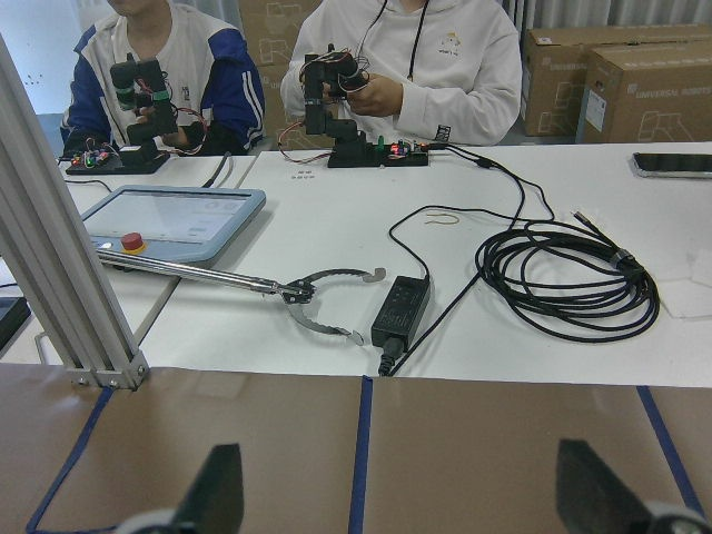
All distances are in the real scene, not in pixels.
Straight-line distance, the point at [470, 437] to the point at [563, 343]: 23.7 centimetres.
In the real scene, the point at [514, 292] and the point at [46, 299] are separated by 51.1 centimetres, point to point.
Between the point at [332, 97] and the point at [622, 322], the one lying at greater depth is the point at [332, 97].
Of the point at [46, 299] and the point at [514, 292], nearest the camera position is the point at [46, 299].
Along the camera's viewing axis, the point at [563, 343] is 59.5 centimetres out.
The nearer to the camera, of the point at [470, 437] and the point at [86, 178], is the point at [470, 437].
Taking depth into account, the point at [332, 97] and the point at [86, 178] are 52.7 centimetres apart.
